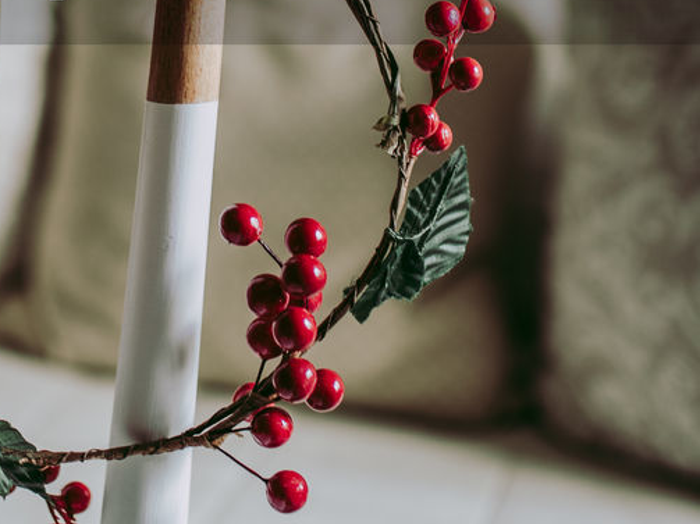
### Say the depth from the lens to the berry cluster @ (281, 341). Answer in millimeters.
It's roughly 858 millimeters from the lens.

